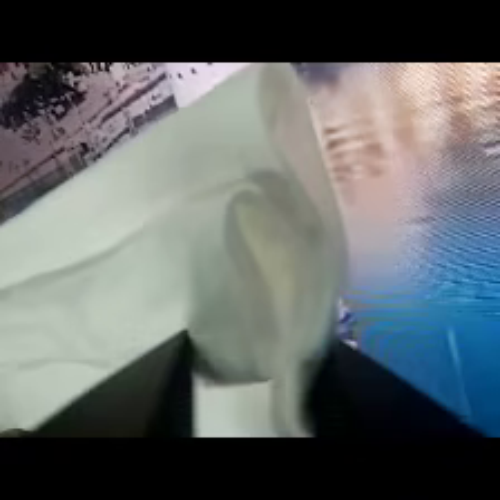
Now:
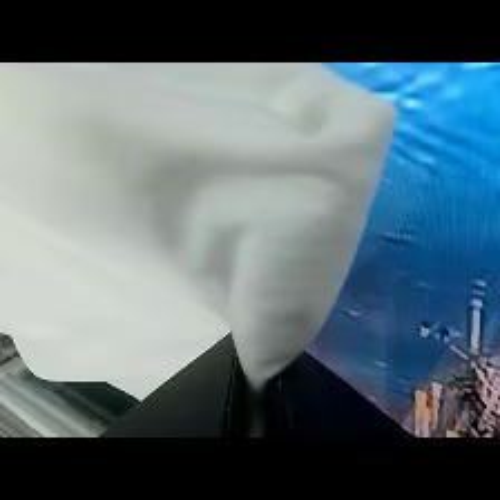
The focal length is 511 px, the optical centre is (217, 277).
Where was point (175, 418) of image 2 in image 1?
on the gripper
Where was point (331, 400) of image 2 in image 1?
on the gripper
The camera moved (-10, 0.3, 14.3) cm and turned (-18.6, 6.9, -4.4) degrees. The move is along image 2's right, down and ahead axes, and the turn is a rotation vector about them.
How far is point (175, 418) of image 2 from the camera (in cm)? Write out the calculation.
Same point in image 1: it moves with the camera, so can't triangulate
Depth: about 11.0 cm
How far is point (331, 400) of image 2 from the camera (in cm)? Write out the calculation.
Same point in image 1: it moves with the camera, so can't triangulate
Depth: about 11.8 cm
